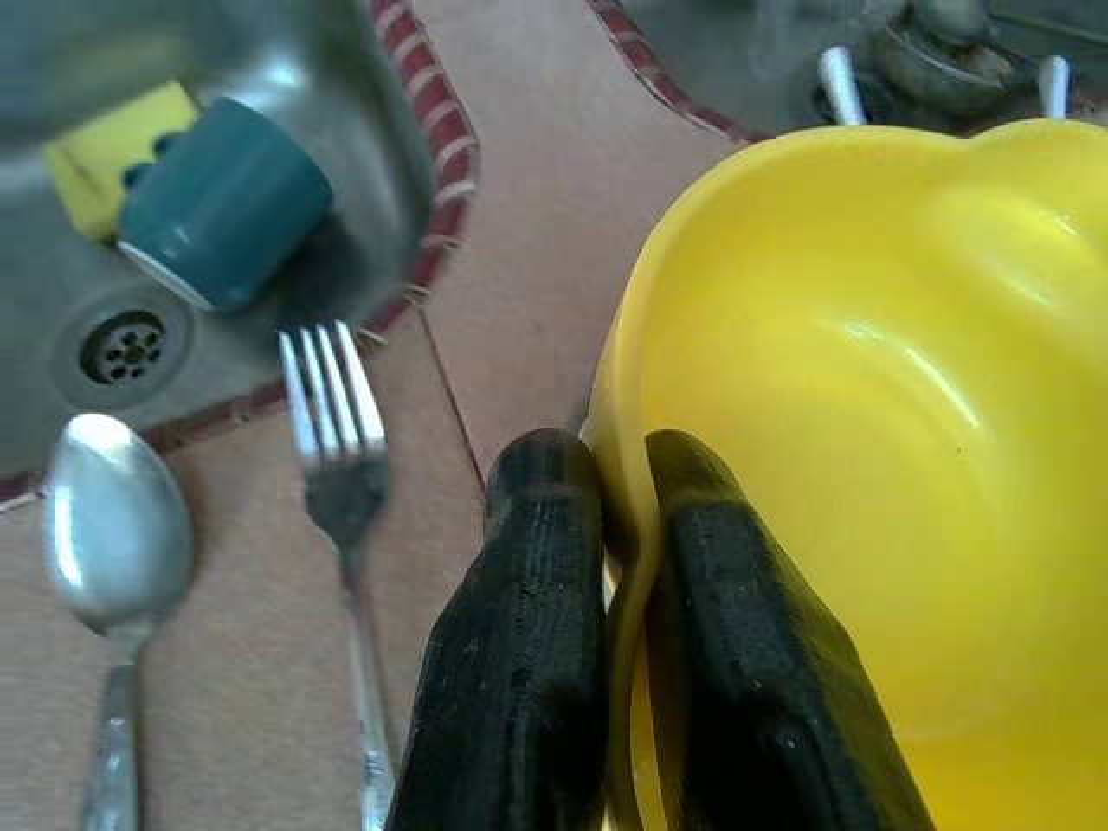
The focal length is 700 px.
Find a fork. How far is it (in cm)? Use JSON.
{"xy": [333, 407], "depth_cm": 19.2}
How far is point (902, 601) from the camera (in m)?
0.144
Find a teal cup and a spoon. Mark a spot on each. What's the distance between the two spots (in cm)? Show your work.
Teal cup: at (232, 194), depth ≈ 35.9 cm
Spoon: at (116, 518), depth ≈ 17.0 cm
Gap in the image plane ≈ 15.1 cm
Depth gap = 35.9 − 17.0 = 18.9 cm
Distance = √(gap in the image plane² + depth gap²) = √(15.1² + 18.9²) = 24.2 cm
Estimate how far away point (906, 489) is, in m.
0.151
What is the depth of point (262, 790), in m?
0.162
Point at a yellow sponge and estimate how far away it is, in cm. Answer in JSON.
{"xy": [90, 156], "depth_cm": 42.2}
